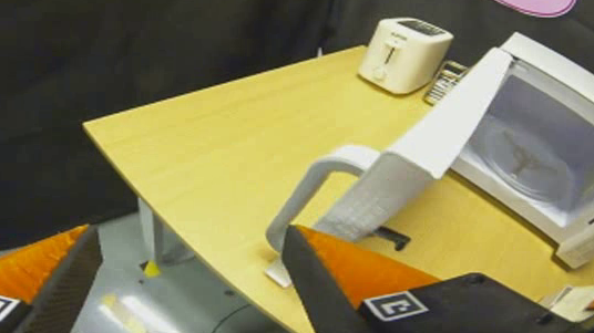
**Question:** Length of the straight line joining the toaster at 405,54 and the surface at 213,75?
**Answer:** 41.5 centimetres

**Question:** Length of the straight line joining the surface at 441,43 and the surface at 313,33?
**Answer:** 38.0 centimetres

**Question:** Length of the straight line joining the surface at 279,163 and the surface at 100,62?
**Answer:** 39.1 centimetres

**Question:** Length of the straight line joining the surface at 473,13 and the surface at 202,251?
**Answer:** 77.9 centimetres

**Question:** When you look at this photo, can you tell me which of the two, the toaster at 405,54 or the surface at 202,251, is positioned farther away from the camera that took it?
**Answer:** the toaster at 405,54

**Question:** From where this photo was taken, how far away is the surface at 313,33?
**Answer:** 90.1 centimetres

**Question:** distance from camera to the surface at 473,13?
**Answer:** 68.0 centimetres

**Question:** Find the depth of the surface at 279,163.
**Answer:** 46.2 centimetres

